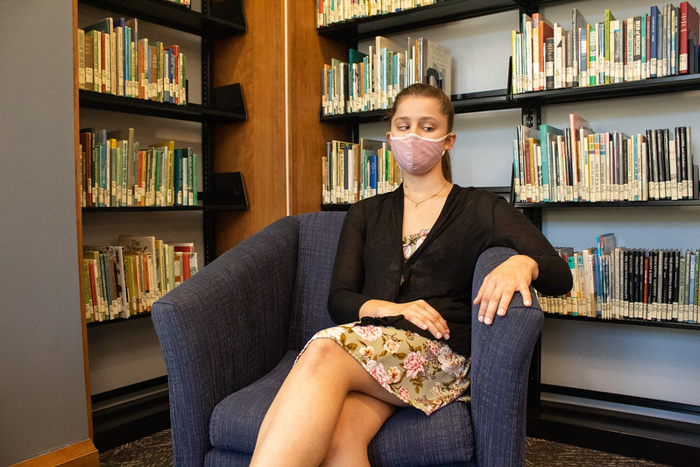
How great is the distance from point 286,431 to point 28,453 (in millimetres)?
1177

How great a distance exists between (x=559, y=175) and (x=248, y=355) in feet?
4.74

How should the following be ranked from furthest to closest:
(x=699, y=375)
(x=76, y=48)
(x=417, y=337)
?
(x=699, y=375) > (x=76, y=48) > (x=417, y=337)

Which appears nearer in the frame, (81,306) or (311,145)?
(81,306)

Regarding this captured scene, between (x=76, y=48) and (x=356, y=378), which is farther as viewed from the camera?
(x=76, y=48)

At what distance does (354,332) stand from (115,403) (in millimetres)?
1775

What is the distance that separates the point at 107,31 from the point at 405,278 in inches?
64.0

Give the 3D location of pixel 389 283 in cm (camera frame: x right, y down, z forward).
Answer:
(11, 14, 159)

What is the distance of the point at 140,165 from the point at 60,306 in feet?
2.53

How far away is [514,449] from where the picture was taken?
1214mm

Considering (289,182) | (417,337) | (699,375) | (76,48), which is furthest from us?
(289,182)

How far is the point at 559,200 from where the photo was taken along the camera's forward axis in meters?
2.32

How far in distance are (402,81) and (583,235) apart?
1064 mm

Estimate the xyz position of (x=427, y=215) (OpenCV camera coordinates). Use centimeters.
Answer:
(23, -5, 168)

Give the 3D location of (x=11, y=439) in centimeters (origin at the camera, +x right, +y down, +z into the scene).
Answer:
(-105, 64, 179)

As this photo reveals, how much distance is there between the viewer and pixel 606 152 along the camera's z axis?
2.21 metres

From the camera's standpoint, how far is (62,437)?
1924 mm

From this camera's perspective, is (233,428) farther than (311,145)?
No

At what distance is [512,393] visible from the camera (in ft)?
3.93

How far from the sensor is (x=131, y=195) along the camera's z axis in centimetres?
243

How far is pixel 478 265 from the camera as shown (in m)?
1.47

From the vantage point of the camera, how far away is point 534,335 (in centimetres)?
118

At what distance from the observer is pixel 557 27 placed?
2.28m
